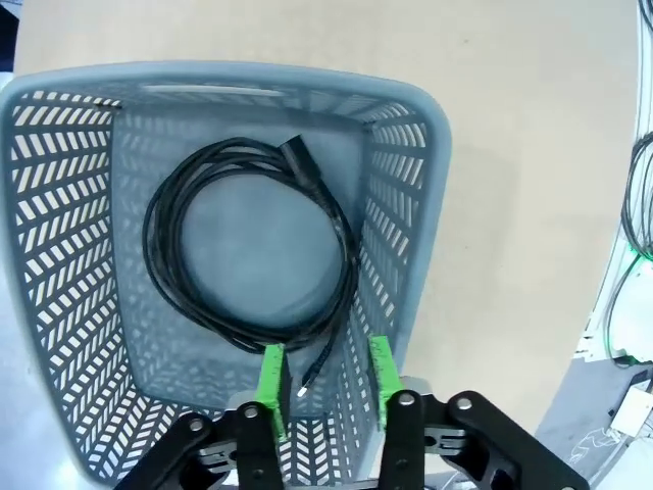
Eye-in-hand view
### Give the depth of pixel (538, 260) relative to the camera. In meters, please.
0.306 meters

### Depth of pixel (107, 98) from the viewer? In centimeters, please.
20.2 centimeters

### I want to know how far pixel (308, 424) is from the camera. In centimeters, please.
33.7 centimeters

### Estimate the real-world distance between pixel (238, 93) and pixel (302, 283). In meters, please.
0.161 meters

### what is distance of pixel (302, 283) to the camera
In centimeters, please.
29.8 centimeters

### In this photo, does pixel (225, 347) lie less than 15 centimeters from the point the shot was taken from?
no

